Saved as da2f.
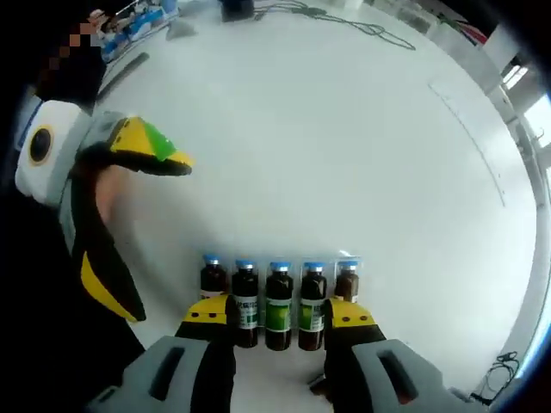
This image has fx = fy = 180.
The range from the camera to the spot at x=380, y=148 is 0.157 m.
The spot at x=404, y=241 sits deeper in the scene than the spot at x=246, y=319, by 0.032 m.
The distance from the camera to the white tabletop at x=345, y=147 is 0.156 m.
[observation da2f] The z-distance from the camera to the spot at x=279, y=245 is 0.139 m.
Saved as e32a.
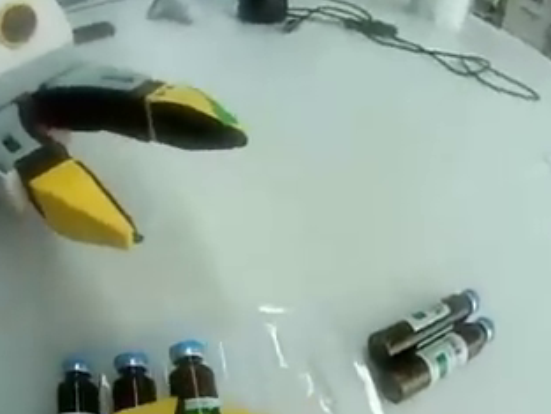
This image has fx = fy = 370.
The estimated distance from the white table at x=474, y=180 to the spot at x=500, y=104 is 0.210 m.
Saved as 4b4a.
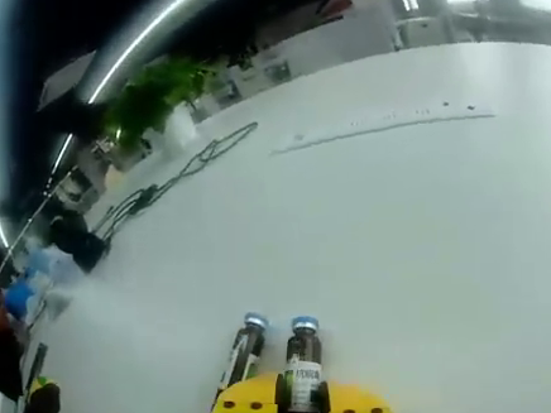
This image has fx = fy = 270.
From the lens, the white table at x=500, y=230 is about 0.118 m away.
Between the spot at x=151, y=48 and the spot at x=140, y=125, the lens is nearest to the spot at x=140, y=125.
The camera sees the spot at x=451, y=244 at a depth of 0.131 m.
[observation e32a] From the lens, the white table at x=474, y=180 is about 0.276 m away.
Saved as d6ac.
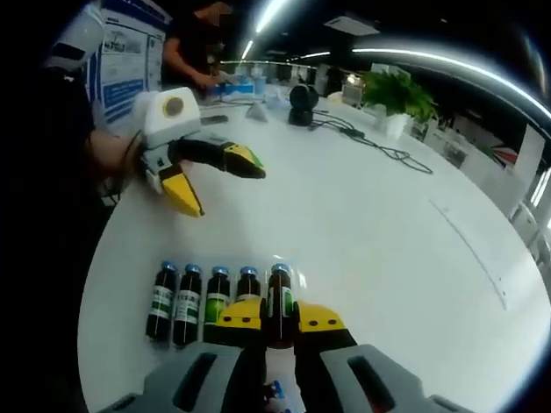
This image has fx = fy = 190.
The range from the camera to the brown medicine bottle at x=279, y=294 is 0.105 m.
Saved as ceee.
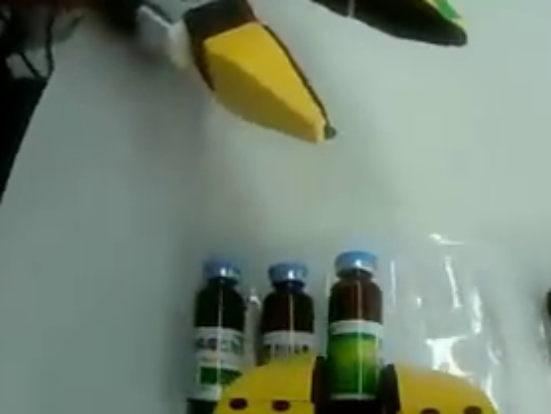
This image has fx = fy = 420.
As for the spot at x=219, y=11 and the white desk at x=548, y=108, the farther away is the white desk at x=548, y=108.
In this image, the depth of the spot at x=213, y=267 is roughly 0.151 m.
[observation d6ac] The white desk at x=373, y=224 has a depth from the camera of 0.223 m.
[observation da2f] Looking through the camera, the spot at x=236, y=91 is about 0.170 m away.
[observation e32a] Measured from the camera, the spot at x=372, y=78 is 0.401 m away.
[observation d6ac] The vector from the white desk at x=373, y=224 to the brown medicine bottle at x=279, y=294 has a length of 0.177 m.
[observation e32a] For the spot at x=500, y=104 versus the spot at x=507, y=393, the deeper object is the spot at x=500, y=104.
